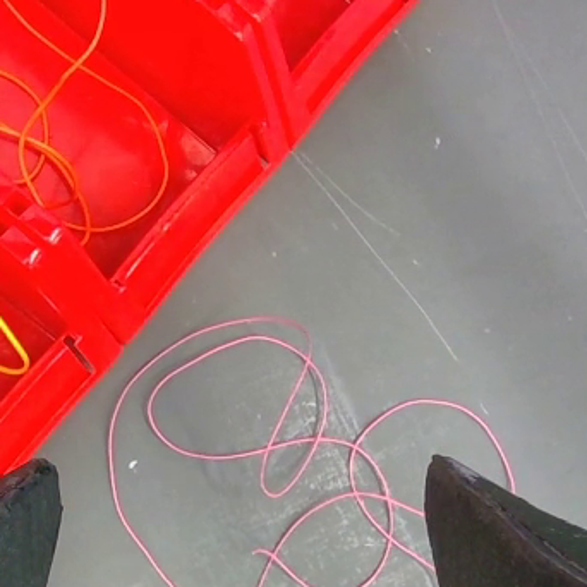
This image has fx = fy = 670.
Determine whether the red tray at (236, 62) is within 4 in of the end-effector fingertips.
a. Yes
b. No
b.
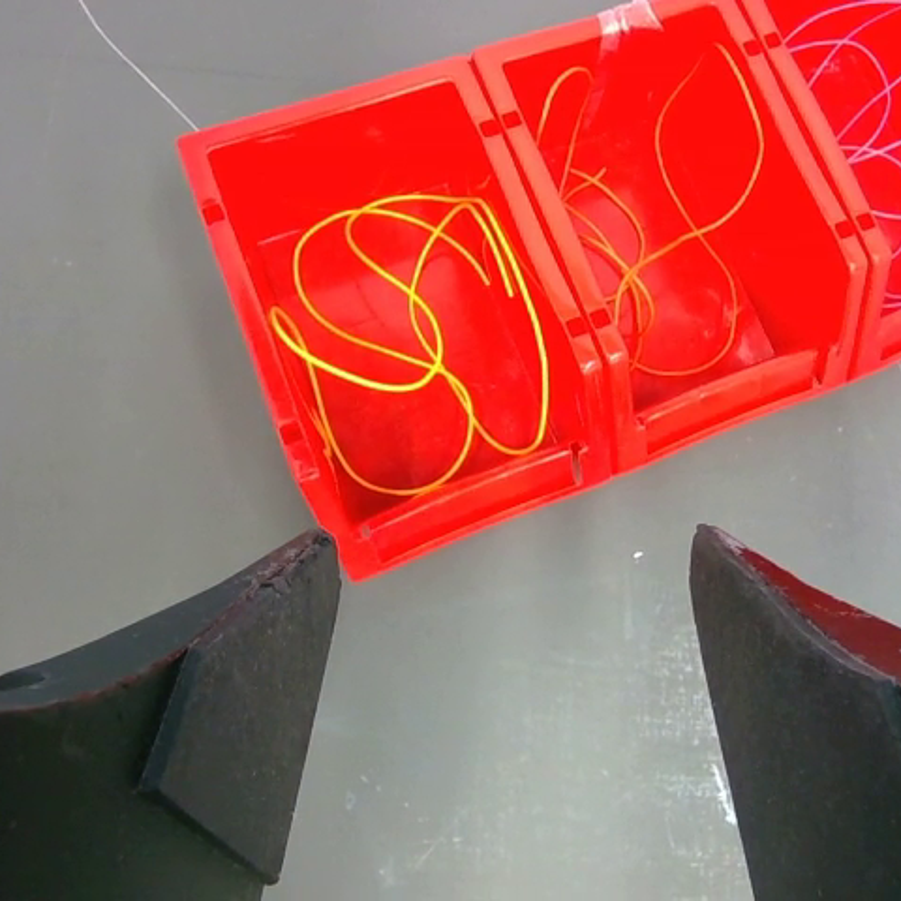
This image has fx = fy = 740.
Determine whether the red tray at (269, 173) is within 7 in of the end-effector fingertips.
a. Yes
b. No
b.
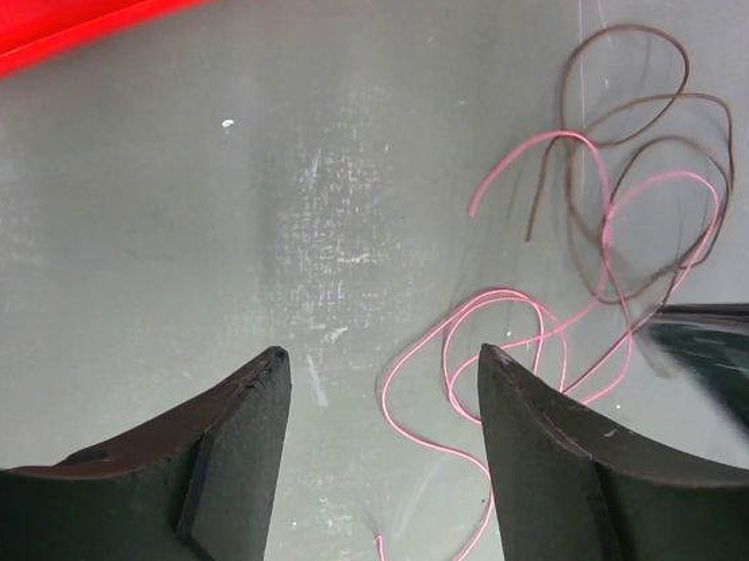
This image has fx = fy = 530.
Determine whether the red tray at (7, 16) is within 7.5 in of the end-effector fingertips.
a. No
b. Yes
b.
